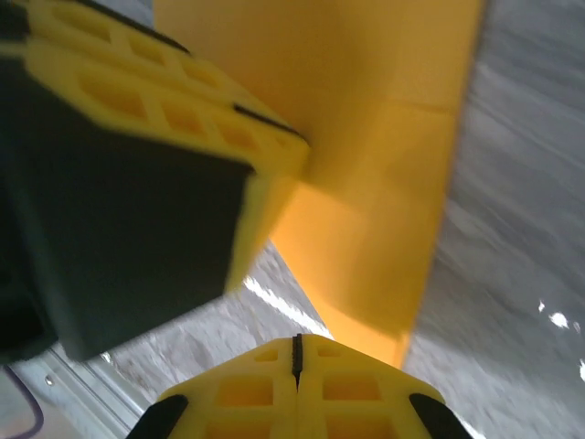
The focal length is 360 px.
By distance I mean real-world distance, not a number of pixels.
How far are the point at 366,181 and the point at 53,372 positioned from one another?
347 millimetres

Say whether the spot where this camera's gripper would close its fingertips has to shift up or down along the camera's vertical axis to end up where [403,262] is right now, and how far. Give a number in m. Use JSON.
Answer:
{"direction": "up", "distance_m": 0.024}

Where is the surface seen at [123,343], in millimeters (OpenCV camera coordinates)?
(-37, 27, 77)

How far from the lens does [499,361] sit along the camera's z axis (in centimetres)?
9.0

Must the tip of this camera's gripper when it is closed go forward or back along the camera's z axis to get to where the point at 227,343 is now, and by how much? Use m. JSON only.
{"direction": "forward", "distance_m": 0.059}

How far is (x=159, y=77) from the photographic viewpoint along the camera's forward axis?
71 mm

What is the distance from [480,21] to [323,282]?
0.077 metres

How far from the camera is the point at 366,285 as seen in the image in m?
0.103

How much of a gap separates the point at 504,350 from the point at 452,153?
5.1cm

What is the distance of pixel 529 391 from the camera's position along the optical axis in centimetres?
8.8

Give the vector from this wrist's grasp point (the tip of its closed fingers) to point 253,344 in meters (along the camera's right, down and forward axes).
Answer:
(-0.017, 0.014, 0.049)

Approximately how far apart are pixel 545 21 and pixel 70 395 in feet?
1.270

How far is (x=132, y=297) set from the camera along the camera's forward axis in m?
0.067

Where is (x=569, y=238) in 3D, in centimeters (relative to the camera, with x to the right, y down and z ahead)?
(5.7, 0.4, 7.3)

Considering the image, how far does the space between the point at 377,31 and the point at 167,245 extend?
6.3 centimetres

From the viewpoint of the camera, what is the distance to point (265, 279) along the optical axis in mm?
125

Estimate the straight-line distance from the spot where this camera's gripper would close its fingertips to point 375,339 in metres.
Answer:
0.028

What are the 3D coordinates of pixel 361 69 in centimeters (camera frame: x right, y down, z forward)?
(1.6, -3.5, 8.3)

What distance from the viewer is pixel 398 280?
9.7 centimetres

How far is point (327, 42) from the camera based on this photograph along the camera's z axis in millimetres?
85

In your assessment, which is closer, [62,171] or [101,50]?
[62,171]

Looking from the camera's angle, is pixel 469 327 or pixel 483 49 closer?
pixel 483 49

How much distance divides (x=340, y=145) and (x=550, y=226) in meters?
0.050

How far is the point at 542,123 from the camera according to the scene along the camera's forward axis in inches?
2.69

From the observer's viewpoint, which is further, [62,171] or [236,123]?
[236,123]

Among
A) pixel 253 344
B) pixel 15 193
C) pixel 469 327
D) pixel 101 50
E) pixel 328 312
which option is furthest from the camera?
pixel 253 344

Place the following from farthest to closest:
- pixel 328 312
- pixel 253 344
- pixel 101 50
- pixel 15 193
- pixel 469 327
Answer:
1. pixel 253 344
2. pixel 328 312
3. pixel 469 327
4. pixel 101 50
5. pixel 15 193
